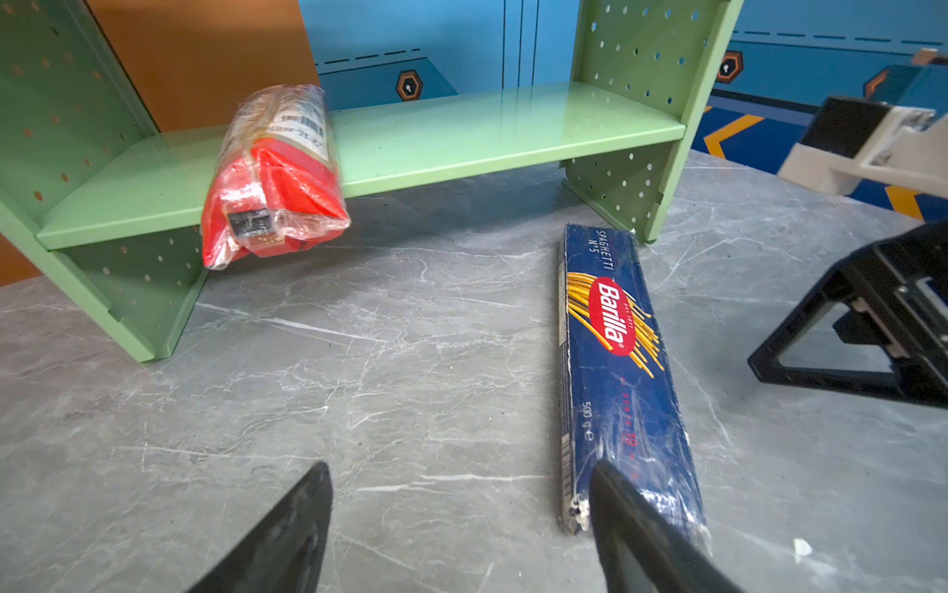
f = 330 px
Input: From the camera's view, to reach the red-ended pack located at [274, 206], which way must the Barilla spaghetti pack located at [620, 412] travel horizontally?
Output: left
Input: Toward the Barilla spaghetti pack located at [620, 412], does the red-ended pack located at [274, 206] need to move up or down in the image?
Output: down
